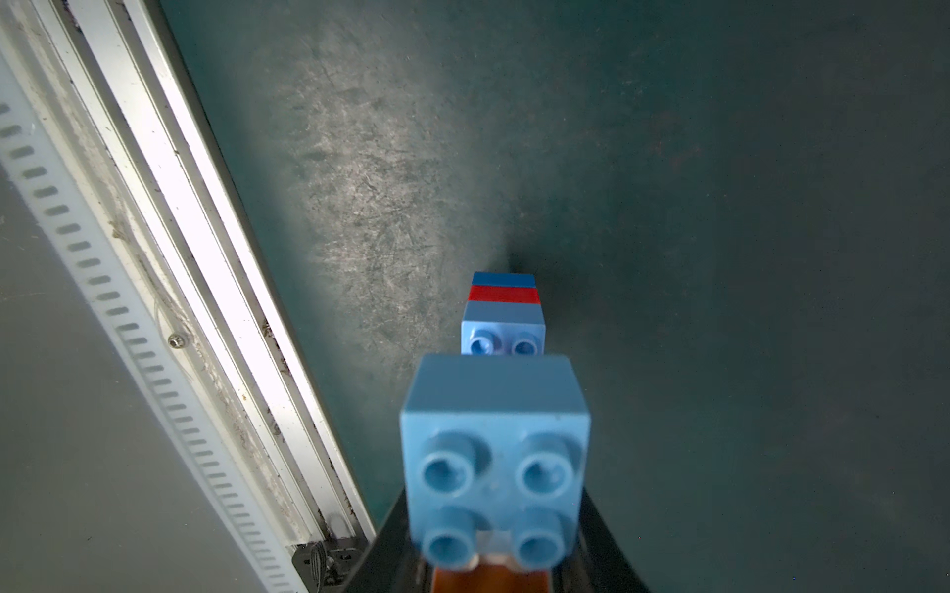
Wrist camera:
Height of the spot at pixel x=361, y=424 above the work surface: 0 inches.
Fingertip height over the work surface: 5 inches.
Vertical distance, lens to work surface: 8 inches.
